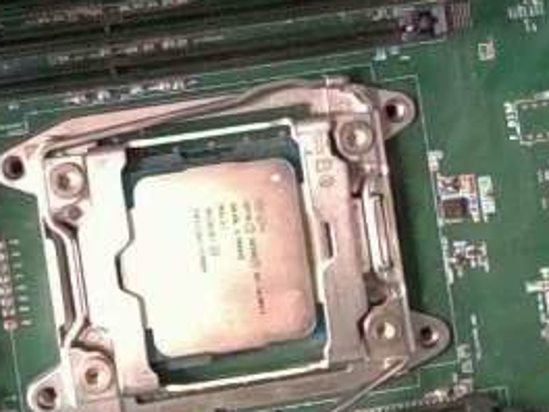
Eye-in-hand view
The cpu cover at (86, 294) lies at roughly nineteen centimetres from the camera.
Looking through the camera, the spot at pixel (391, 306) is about twenty centimetres away.
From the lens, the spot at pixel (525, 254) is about twenty-one centimetres away.
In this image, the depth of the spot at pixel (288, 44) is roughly twenty centimetres.
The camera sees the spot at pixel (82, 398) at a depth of nineteen centimetres.
